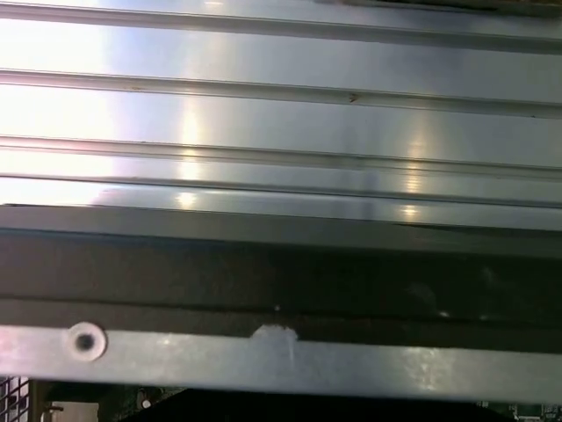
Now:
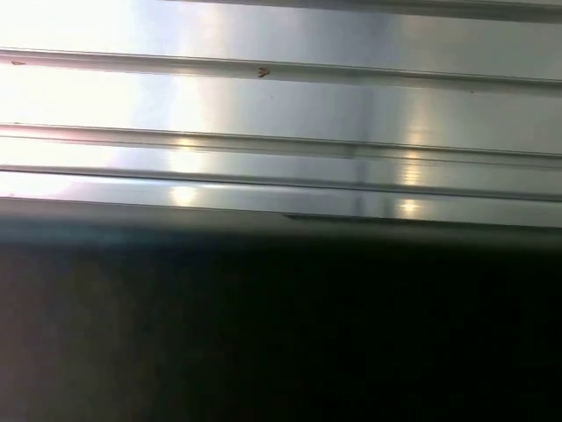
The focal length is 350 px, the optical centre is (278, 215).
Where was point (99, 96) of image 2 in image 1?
[213, 118]
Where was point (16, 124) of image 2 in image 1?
[138, 142]
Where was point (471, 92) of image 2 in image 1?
[534, 117]
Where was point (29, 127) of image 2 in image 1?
[148, 144]
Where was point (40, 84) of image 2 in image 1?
[161, 108]
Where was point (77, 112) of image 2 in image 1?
[193, 132]
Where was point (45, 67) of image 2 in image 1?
[165, 92]
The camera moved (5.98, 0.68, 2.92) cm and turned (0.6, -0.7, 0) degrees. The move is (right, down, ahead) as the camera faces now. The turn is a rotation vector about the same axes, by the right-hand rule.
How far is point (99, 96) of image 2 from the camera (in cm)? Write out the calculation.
Same point in image 1: (213, 118)
Lens distortion: small
Corrected for the turn = (213, 118) rotated by (-0.6, 0.7, 0) degrees = (218, 122)
Parallax in x = 218 − 99 = 119 px
Pixels from centre = 218 − 278 = -60 px
Depth = (focal length × move right − pixels from centre × move ahead) ÷ parallax = (350 × 5.98 − (-60) × 2.92) ÷ 119 = (2093 − (-175.2)) ÷ 119 = 2268.2 ÷ 119 = 19.1 cm
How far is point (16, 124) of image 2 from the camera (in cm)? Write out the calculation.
Same point in image 1: (138, 142)
Lens distortion: small
Corrected for the turn = (138, 142) rotated by (-0.6, 0.7, 0) degrees = (143, 146)
Parallax in x = 143 − 16 = 127 px
Pixels from centre = 143 − 278 = -135 px
Depth = (focal length × move right − pixels from centre × move ahead) ÷ parallax = (350 × 5.98 − (-135) × 2.92) ÷ 127 = (2093 − (-394.2)) ÷ 127 = 2487.2 ÷ 127 = 19.6 cm
